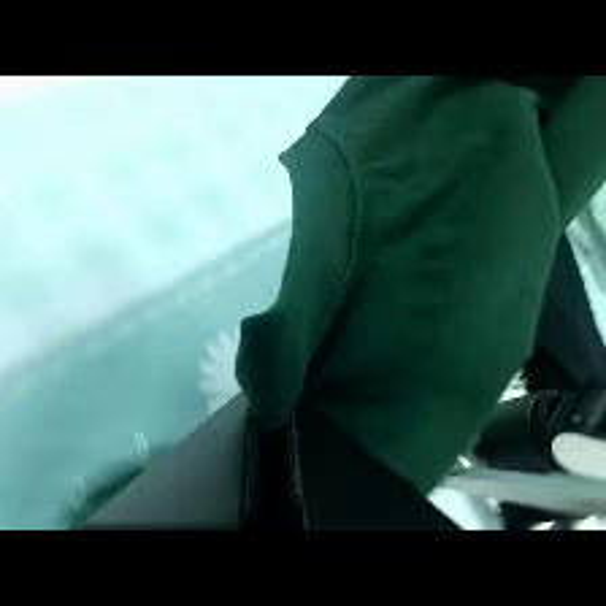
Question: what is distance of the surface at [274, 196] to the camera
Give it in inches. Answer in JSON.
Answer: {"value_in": 29.4}

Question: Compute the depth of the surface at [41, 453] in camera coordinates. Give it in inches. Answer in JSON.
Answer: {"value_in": 20.4}

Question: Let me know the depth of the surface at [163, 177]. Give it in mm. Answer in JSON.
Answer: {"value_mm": 684}

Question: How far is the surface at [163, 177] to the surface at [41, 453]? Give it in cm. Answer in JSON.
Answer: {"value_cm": 31.2}

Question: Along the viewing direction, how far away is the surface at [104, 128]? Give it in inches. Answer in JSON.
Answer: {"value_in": 26.5}

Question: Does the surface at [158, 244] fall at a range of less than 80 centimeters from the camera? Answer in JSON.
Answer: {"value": true}

